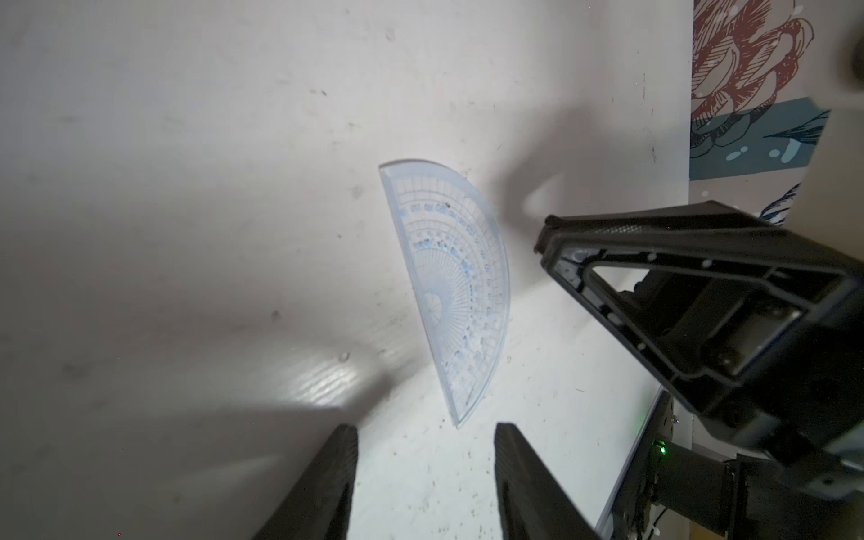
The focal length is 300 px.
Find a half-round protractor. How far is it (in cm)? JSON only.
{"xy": [448, 231], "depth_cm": 12.2}
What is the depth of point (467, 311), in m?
0.13
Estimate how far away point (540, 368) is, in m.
0.18
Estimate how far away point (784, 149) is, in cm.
42.7
